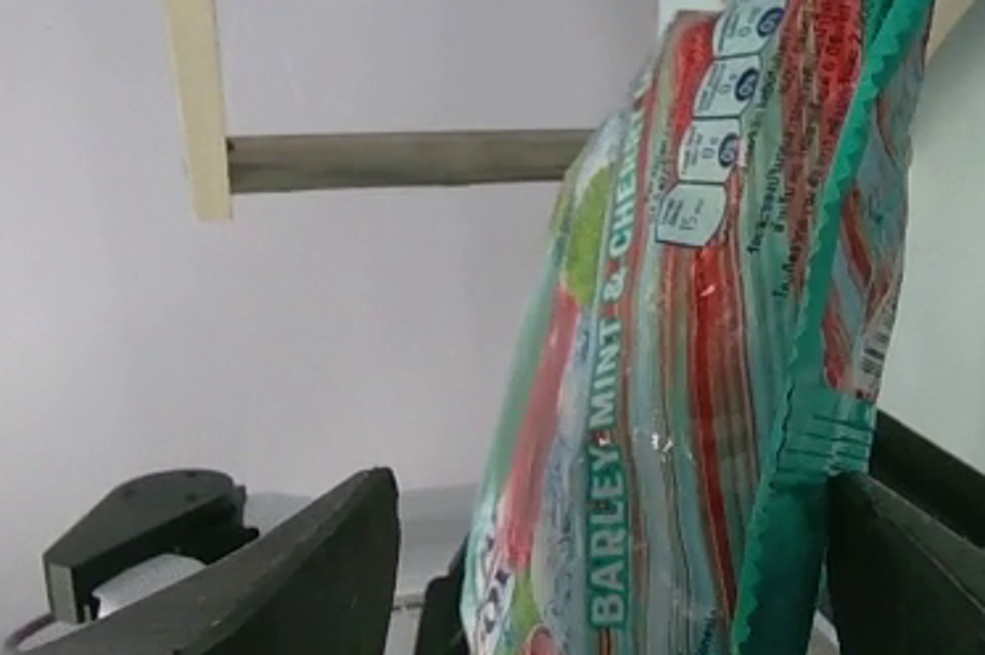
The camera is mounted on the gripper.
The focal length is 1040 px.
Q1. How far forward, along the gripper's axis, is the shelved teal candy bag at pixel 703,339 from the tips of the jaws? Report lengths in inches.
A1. ~0.4 in

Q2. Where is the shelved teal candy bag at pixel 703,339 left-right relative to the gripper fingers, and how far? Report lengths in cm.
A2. 1.3 cm right

